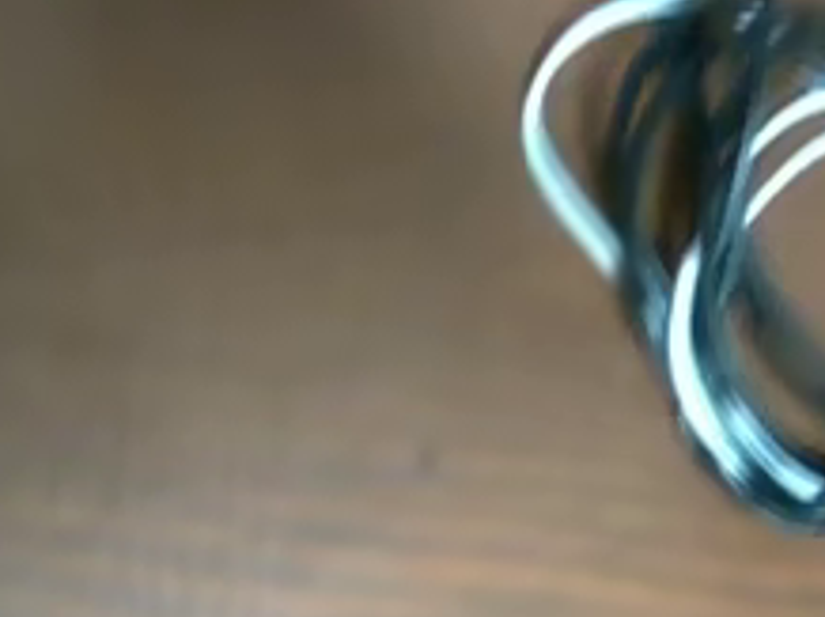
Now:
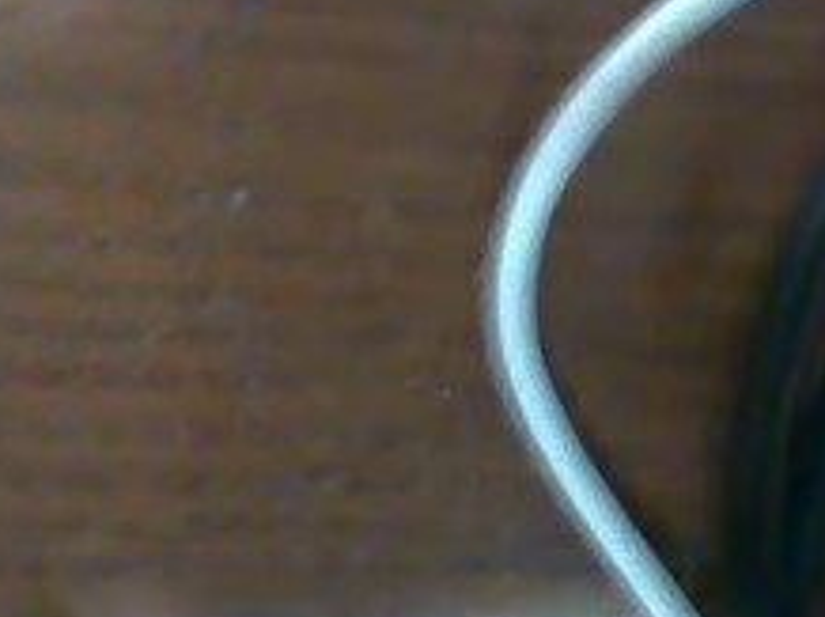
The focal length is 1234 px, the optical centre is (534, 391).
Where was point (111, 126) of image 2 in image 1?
out of view
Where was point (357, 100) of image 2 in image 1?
out of view
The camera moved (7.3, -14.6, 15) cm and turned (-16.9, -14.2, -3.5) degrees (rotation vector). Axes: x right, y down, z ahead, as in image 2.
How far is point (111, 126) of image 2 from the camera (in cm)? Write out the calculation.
Match in image 1: out of view, so can't triangulate
Depth by eye: about 8.5 cm
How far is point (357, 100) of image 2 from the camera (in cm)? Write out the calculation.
Match in image 1: out of view, so can't triangulate
Depth by eye: about 8.7 cm
